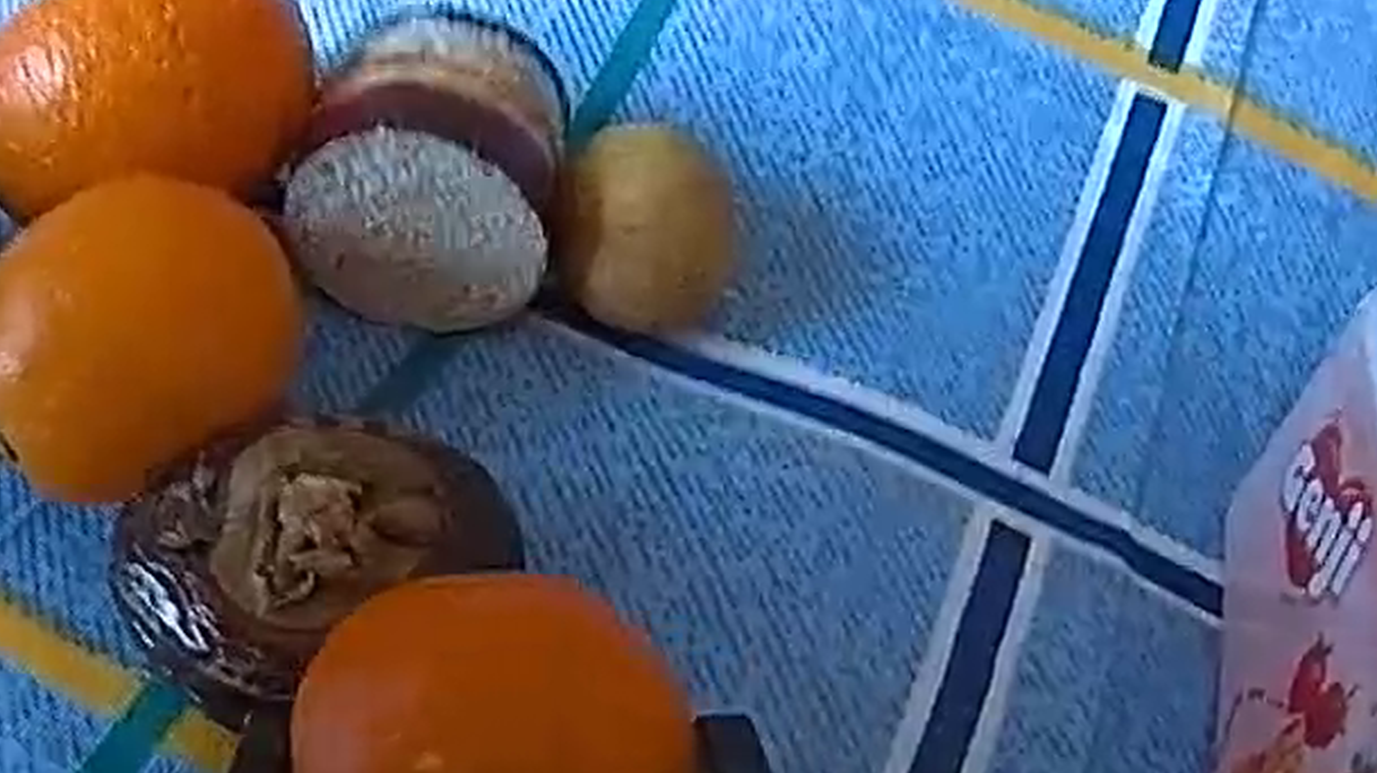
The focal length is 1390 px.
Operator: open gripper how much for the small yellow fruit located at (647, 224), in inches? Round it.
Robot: Probably around 1 in.
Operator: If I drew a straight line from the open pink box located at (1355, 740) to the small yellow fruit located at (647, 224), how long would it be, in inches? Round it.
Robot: Somewhere around 4 in.
